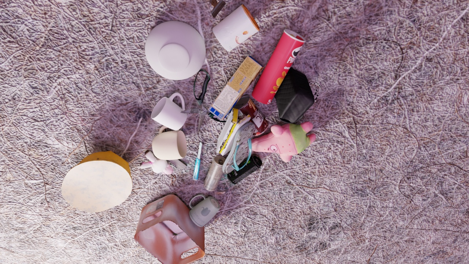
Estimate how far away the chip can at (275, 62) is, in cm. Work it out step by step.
Edge pixels: (296, 32), (260, 102)
True size across the view ≈ 23.6 cm
Size in pixels = √((296 − 260)² + (102 − 32)²) = 79 px
Focal length ≈ 340 px
Depth = focal length × true size / size in pixels = 340 × 23.6 / 79 = 101.6 cm
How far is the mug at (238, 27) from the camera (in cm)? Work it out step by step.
Edge pixels: (218, 41), (252, 16)
True size across the view ≈ 11.7 cm
Size in pixels = √((252 − 218)² + (41 − 16)²) = 42 px
Depth = focal length × true size / size in pixels = 340 × 11.7 / 42 = 94.7 cm
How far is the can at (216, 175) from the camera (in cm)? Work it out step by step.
Edge pixels: (222, 155), (208, 190)
True size across the view ≈ 13.9 cm
Size in pixels = √((222 − 208)² + (190 − 155)²) = 38 px
Depth = focal length × true size / size in pixels = 340 × 13.9 / 38 = 124.4 cm
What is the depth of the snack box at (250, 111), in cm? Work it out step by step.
Edge pixels: (239, 98), (263, 132)
True size across the view ≈ 13.4 cm
Size in pixels = √((263 − 239)² + (132 − 98)²) = 42 px
Depth = focal length × true size / size in pixels = 340 × 13.4 / 42 = 108.5 cm
